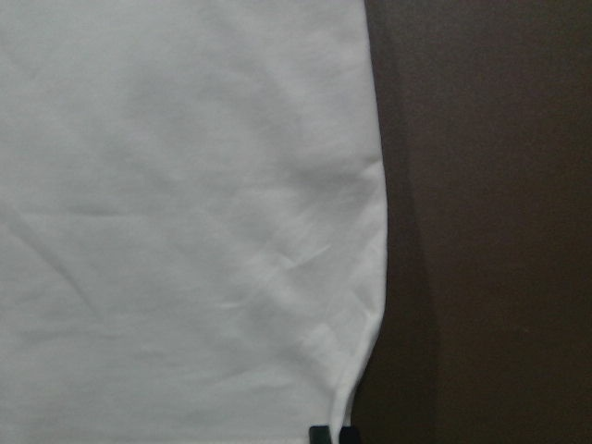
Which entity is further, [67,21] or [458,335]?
[67,21]

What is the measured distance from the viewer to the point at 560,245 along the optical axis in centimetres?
15.3

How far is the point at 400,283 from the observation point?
0.16 metres

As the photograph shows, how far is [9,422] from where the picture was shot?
17.5 cm

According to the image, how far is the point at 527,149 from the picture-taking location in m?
0.15

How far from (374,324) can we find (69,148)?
0.464ft

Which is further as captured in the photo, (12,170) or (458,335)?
(12,170)

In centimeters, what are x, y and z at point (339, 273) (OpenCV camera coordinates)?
(1.6, 2.0, 16.2)

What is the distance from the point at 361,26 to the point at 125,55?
0.10 meters

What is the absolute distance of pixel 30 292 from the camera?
0.579 ft

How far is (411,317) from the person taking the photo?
6.22 inches

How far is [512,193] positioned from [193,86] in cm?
12.9

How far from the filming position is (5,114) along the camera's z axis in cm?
18.1

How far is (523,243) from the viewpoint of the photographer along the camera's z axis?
0.506 feet

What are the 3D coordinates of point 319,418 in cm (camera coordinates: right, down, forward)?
(0.8, 7.4, 16.1)

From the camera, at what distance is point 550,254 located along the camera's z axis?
153mm

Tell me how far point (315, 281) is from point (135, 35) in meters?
0.12

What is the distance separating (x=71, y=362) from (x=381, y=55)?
6.83 inches

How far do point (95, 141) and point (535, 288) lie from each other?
0.586 feet

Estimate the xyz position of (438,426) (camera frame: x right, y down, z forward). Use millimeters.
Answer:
(52, 75, 155)
